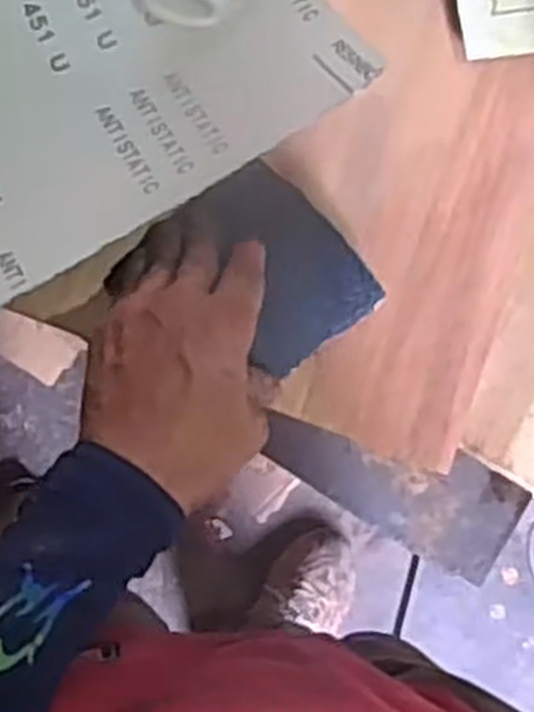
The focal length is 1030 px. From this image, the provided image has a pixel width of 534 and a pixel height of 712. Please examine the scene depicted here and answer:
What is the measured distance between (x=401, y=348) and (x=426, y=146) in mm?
117

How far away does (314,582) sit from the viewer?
1.33 meters

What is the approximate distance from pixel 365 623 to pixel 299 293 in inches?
35.77

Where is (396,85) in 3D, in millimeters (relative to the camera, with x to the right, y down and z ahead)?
(73, -154, 601)

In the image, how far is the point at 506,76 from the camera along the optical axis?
61.6 cm

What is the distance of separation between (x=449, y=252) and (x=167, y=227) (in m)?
0.16

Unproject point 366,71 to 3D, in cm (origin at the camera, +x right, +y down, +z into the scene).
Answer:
(5.0, -14.7, 54.3)

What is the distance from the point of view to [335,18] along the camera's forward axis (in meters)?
0.57

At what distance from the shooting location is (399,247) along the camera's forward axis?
0.60 m

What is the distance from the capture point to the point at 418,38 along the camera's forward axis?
60.6cm

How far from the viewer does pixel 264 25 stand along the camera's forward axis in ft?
1.87

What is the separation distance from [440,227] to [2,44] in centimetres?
26.8

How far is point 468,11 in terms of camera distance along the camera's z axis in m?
0.61

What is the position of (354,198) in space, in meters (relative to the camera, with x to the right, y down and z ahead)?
(0.048, -0.089, 0.592)

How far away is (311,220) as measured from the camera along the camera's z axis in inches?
22.18

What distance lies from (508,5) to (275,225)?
0.652 feet

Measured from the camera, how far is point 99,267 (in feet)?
1.81

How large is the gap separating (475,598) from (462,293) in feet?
3.10
